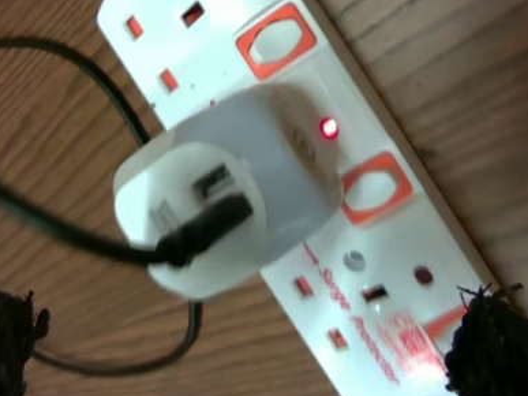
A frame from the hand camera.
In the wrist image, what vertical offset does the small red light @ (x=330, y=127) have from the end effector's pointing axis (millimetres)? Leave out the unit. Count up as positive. 22
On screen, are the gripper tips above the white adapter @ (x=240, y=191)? No
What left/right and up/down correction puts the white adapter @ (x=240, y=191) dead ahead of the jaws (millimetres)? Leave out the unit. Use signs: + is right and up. (-2, 15)
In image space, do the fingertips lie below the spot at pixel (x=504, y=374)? No
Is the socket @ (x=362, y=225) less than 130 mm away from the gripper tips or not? Yes
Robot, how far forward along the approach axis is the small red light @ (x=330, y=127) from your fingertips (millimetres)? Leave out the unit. 57
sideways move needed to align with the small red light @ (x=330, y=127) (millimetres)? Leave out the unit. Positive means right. 25
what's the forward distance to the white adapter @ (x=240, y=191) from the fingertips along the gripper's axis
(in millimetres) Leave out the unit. 28
